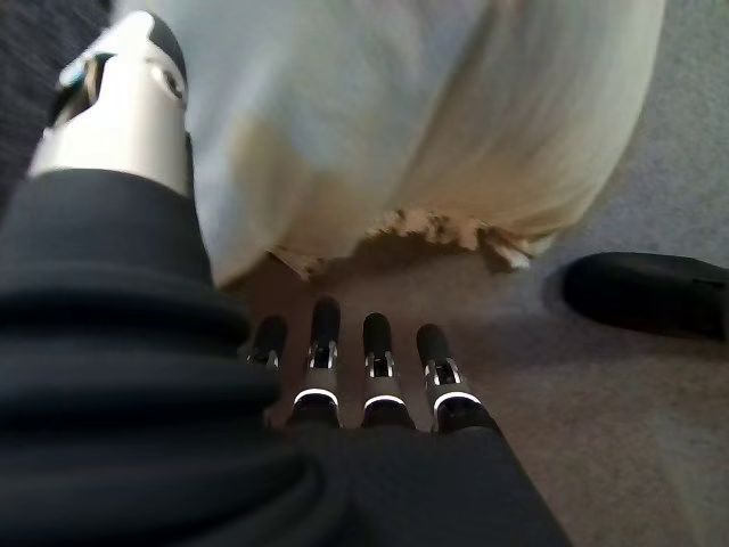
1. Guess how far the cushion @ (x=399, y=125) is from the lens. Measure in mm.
131
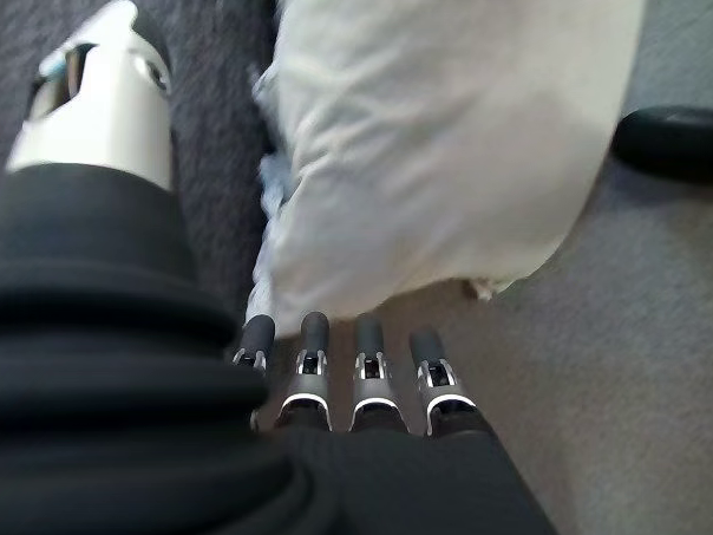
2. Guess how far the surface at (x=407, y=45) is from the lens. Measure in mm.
194
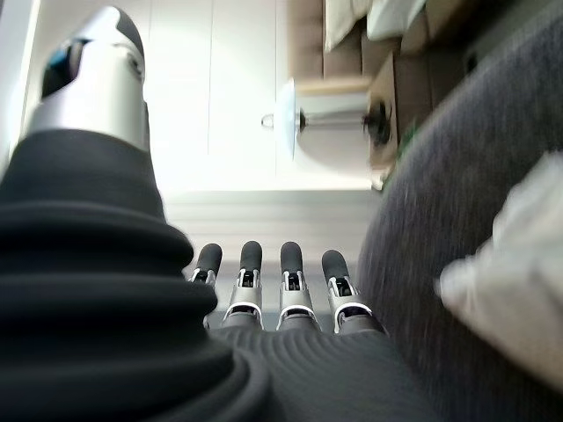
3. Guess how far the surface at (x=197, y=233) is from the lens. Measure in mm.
1360
